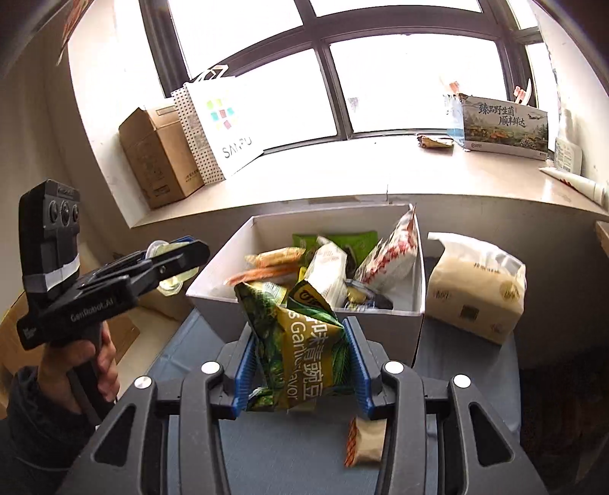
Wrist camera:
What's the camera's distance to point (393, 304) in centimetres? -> Point (393, 304) sits about 26 centimeters away.
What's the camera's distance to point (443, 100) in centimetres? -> Point (443, 100) sits about 51 centimeters away.
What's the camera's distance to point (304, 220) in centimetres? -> Point (304, 220) sits about 40 centimeters away.
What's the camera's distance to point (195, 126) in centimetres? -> Point (195, 126) sits about 66 centimeters away.
